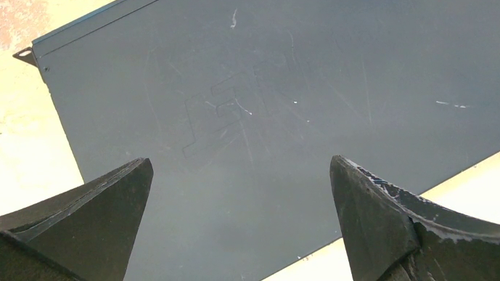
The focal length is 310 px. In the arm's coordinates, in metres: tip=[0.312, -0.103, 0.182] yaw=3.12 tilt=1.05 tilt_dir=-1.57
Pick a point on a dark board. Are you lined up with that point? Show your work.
Dark board: pixel (355, 45)
Where the gripper would land if lowered vertically: (253, 170)
Gap right in the picture: about 0.094 m
Gap up in the picture: about 0.113 m
Picture right, in the arm's axes = (cos(yaw), sin(yaw)) = (cos(3.12), sin(3.12)) = (-1.000, 0.022)
Picture up, in the arm's axes = (-sin(yaw), cos(yaw)) = (-0.022, -1.000)
Move = gap right * picture right + gap up * picture up = 0.094 * (-1.000, 0.022) + 0.113 * (-0.022, -1.000) = (-0.096, -0.111) m
New position = tip + move = (0.312, -0.103) + (-0.096, -0.111) = (0.216, -0.214) m
Distance to move = sqrt((-0.096)^2 + (-0.111)^2) = 0.147 m
Lined up (within 0.02 m)? 0.147 >= 0.02, so no
